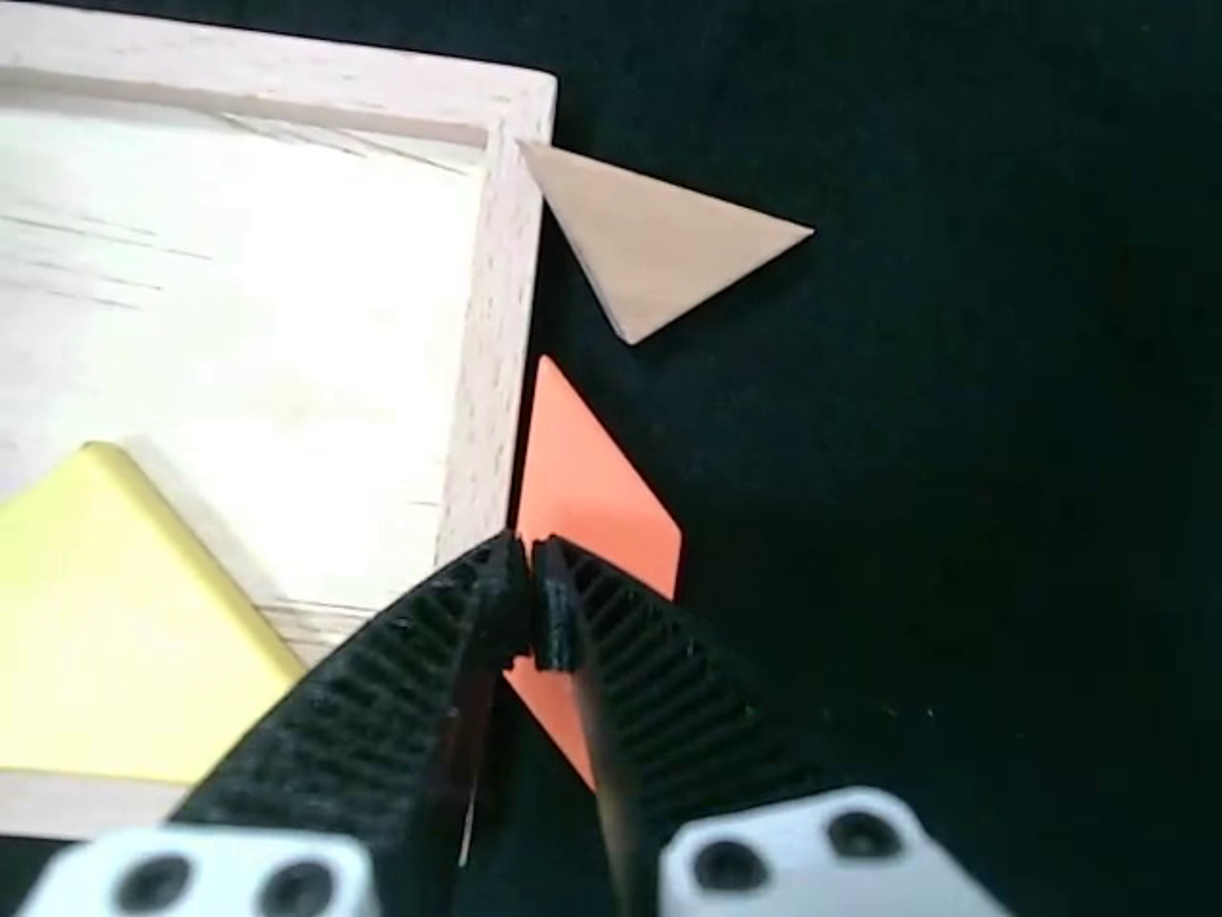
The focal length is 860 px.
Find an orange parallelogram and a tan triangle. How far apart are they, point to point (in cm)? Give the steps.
Orange parallelogram: at (590, 490), depth ≈ 14.2 cm
Tan triangle: at (650, 239), depth ≈ 14.2 cm
Gap in the image plane ≈ 4.2 cm
Depth gap = 14.2 − 14.2 = 0.0 cm
Distance = √(gap in the image plane² + depth gap²) = √(4.2² + 0.0²) = 4.2 cm
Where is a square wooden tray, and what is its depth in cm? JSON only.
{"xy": [485, 344], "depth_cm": 13.9}
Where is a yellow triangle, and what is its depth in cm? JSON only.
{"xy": [115, 629], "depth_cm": 13.4}
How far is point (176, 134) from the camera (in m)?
0.137
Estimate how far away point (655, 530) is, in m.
0.143
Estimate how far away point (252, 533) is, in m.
0.137
